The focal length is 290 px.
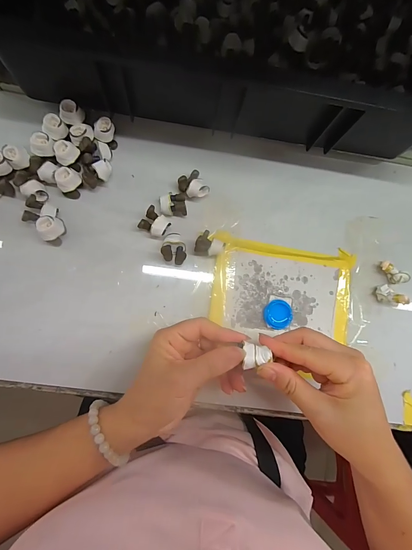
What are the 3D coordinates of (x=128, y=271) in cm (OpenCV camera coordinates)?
(-7.8, -0.3, 29.1)

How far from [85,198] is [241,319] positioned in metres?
0.20

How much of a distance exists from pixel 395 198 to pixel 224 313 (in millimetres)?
245

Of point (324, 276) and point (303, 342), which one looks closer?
point (303, 342)

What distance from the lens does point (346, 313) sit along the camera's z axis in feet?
1.02

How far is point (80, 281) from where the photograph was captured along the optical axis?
0.940ft

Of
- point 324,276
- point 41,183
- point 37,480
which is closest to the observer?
point 37,480

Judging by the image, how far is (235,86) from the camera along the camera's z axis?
11.77 inches

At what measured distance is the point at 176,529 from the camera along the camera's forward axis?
196mm

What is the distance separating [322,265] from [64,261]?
0.27 m

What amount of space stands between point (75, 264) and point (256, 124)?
0.24 meters

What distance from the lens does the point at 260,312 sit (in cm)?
30.0

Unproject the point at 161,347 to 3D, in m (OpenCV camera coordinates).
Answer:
(-0.037, 0.060, 0.241)

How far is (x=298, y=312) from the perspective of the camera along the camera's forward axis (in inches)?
12.03

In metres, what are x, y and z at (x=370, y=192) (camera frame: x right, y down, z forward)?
(0.192, -0.096, 0.336)

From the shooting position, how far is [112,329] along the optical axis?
28.1 cm

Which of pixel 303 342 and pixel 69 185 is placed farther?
pixel 69 185

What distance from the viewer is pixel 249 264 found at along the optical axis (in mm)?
305

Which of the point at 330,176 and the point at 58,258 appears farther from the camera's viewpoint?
the point at 330,176

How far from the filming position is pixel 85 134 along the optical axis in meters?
0.28

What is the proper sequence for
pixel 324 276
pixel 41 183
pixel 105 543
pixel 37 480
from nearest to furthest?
pixel 105 543
pixel 37 480
pixel 41 183
pixel 324 276

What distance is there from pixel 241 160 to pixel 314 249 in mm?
129
